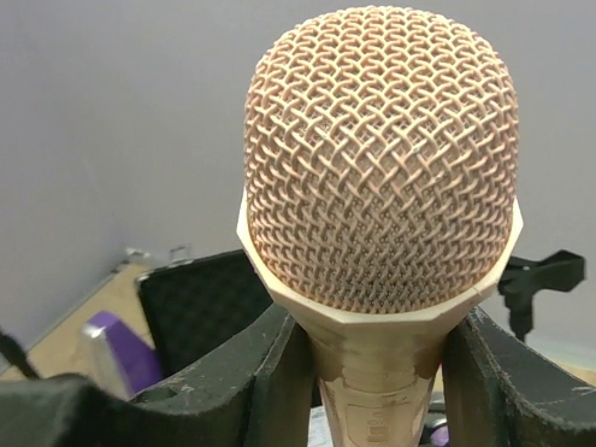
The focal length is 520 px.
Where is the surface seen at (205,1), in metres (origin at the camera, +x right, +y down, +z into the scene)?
(-0.117, -0.289, 0.712)

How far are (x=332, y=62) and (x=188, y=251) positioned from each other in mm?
1002

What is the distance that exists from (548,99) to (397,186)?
0.557 m

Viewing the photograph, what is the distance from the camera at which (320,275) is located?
8.0cm

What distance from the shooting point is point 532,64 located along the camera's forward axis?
1.750 ft

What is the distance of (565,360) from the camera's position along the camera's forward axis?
27.41 inches

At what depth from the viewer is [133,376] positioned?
67.6 centimetres

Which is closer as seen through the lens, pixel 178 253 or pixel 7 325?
pixel 7 325

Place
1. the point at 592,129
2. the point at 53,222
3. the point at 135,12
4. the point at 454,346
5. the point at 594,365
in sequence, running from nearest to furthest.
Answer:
the point at 454,346, the point at 592,129, the point at 594,365, the point at 135,12, the point at 53,222

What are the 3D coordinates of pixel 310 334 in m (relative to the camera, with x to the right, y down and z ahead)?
(0.003, 0.022, 0.106)

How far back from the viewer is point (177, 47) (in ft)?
2.560

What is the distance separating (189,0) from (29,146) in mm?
414

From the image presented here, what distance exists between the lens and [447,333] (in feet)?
0.337

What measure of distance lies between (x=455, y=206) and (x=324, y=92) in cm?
2.4

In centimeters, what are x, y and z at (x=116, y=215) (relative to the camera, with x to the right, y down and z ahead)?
(-35.2, -1.6, 110.5)

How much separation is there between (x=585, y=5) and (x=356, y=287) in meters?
0.533

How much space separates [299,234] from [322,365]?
0.153 ft

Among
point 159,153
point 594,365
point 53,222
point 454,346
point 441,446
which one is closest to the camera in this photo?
point 454,346

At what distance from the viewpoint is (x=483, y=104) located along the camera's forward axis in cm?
7.1

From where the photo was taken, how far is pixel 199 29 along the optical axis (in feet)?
2.437

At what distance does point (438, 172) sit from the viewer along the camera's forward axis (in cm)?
6.9

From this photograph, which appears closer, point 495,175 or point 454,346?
point 495,175

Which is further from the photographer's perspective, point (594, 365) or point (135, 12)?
point (135, 12)
